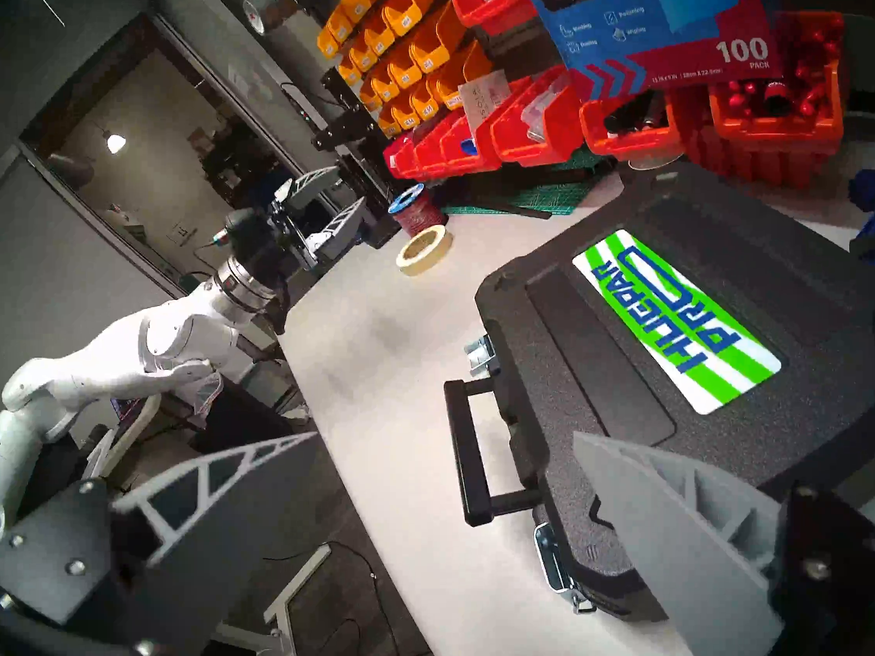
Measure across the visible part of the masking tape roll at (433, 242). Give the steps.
True size ≈ 11.1 cm
Edges: (400, 269), (448, 231)
Apparent size = sqrt((448 - 400)^2 + (269 - 231)^2) = 61 px
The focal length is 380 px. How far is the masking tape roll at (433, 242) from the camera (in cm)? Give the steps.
Distance from the camera = focal length * true size / apparent size = 380 * 11.1 / 61 = 69.1 cm
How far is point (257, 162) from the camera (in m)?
3.917
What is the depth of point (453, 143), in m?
0.608
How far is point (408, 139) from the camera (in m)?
0.787
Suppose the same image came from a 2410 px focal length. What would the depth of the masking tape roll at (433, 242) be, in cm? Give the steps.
Distance from the camera = focal length * true size / apparent size = 2410 * 11.1 / 61 = 438.5 cm
